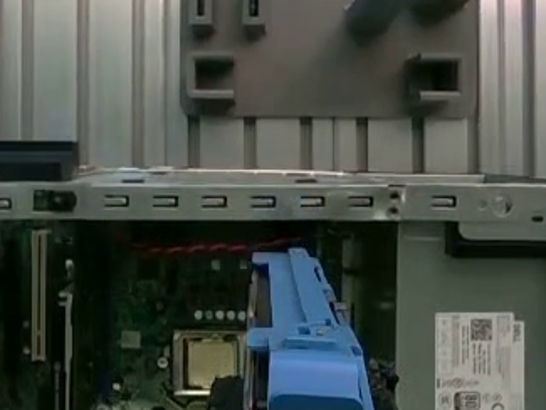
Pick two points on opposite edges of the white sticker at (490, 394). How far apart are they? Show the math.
Real size ≈ 4.1 cm
Endpoints: (435, 394), (523, 394)
Apparent size = 523 - 435 = 88 px
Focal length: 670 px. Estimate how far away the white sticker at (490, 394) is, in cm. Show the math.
Distance = focal length · real size / apparent size = 670 · 4.1 / 88 = 31.2 cm
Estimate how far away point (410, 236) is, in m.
0.31
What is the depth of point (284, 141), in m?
0.47
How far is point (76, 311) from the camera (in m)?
0.39
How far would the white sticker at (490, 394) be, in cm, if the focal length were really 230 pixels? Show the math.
Distance = focal length · real size / apparent size = 230 · 4.1 / 88 = 10.7 cm
